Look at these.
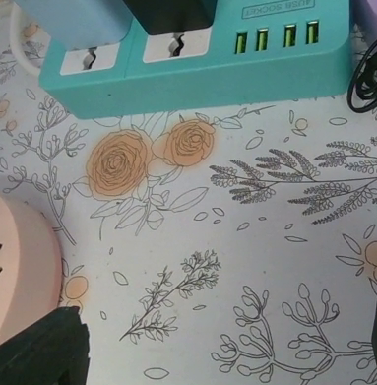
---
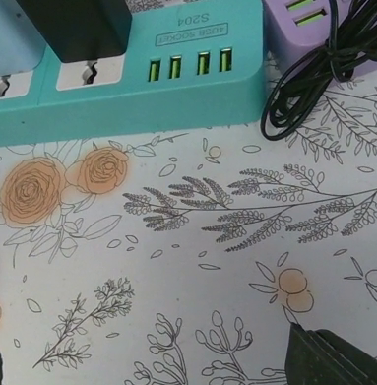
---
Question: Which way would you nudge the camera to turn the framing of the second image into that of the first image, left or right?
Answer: left

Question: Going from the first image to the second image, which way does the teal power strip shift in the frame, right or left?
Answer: left

